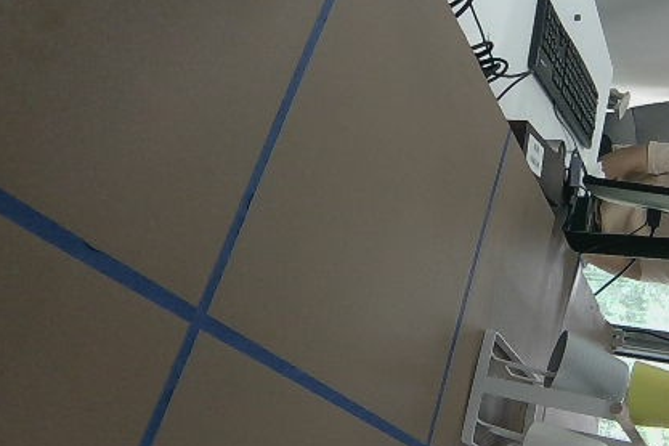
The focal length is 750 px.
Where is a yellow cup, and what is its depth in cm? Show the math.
Pixel: (652, 403)
Opposite edges: (662, 426), (667, 371)
Size in the image = √((667 − 662)² + (426 − 371)²) = 55 px
True size ≈ 6.2 cm
Depth = focal length × true size / size in the image = 750 × 6.2 / 55 = 84.5 cm
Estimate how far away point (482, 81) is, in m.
0.854
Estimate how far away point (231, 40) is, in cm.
47.3
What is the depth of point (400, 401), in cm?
70.6
